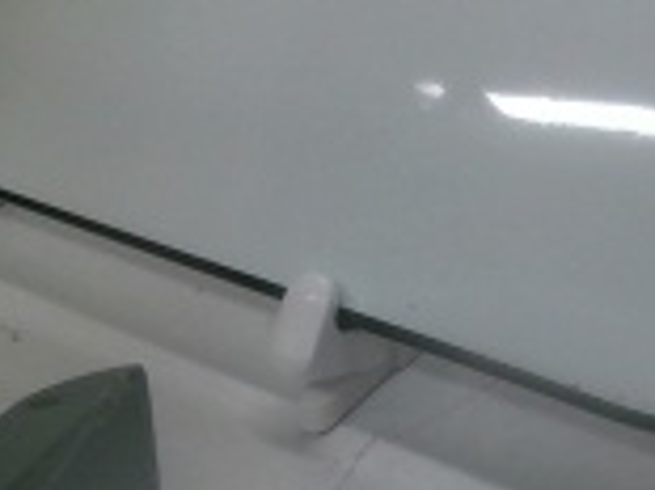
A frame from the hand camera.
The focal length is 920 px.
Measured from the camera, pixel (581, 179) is 16.9cm away.
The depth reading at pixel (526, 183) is 17.5cm.
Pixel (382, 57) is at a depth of 19.9cm.
